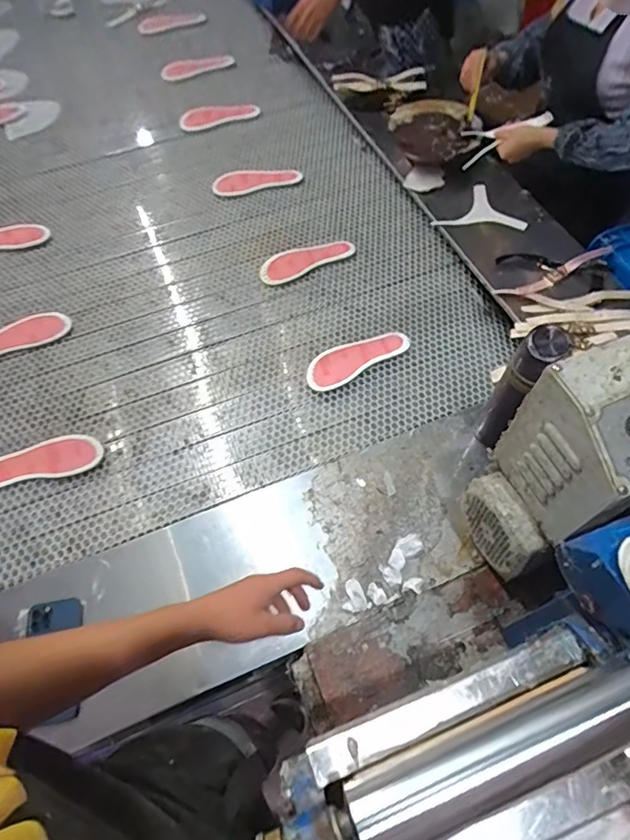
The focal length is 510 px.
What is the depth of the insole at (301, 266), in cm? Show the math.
Opposite edges: (260, 279), (350, 242)
Physical span ≈ 21.0 cm
Apparent span = sqrt((350 - 260)^2 + (279 - 242)^2) = 97 px
Distance = focal length * physical span / apparent span = 510 * 21.0 / 97 = 110.4 cm
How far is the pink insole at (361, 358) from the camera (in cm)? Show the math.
Opposite edges: (307, 383), (404, 334)
Physical span ≈ 21.2 cm
Apparent span = sqrt((404 - 307)^2 + (383 - 334)^2) = 109 px
Distance = focal length * physical span / apparent span = 510 * 21.2 / 109 = 99.2 cm
